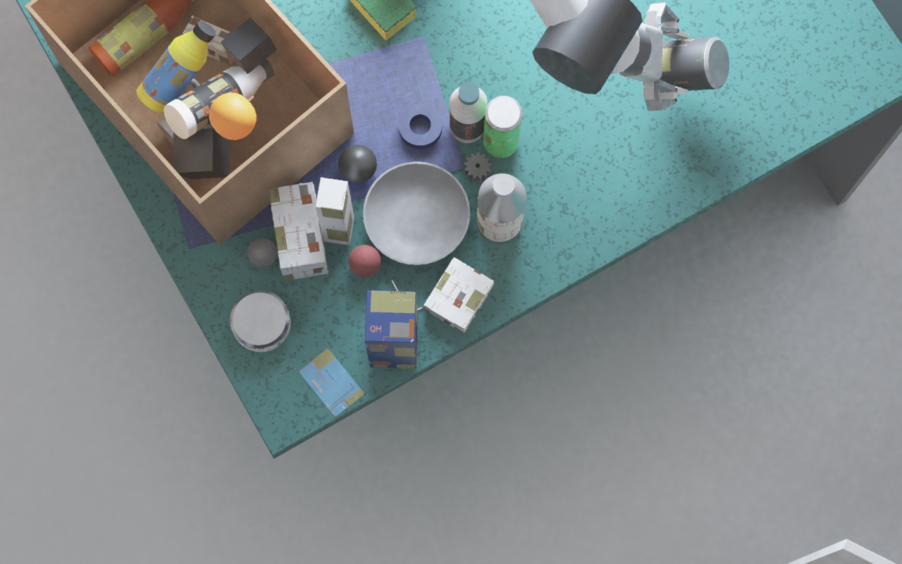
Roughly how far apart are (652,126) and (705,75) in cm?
16.5

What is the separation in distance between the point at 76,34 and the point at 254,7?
0.28 metres

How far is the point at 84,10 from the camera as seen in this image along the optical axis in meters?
2.59

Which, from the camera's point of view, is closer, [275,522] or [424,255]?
[424,255]

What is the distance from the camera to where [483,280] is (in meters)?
2.57

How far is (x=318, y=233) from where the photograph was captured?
2535 mm

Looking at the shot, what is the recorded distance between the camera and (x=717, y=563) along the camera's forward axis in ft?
10.33

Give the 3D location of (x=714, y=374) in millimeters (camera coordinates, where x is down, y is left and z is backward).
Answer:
(169, -480, -3229)

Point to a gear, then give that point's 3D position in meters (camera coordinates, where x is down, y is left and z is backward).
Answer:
[479,170], at (-0.163, -0.042, -2.613)

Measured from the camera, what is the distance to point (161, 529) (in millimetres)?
3160

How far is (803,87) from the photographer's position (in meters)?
2.67

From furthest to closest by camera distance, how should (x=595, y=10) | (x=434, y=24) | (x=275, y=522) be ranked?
(x=275, y=522), (x=434, y=24), (x=595, y=10)

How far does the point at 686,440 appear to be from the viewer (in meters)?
3.20

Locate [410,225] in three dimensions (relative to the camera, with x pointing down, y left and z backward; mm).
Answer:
(-83, 60, -2609)

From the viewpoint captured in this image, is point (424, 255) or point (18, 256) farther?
point (18, 256)

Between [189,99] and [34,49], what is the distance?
1.01 m

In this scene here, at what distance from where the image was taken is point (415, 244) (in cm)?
260.3

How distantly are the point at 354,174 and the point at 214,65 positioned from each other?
0.935ft

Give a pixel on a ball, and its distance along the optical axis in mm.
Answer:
(357, 163), 2577 mm
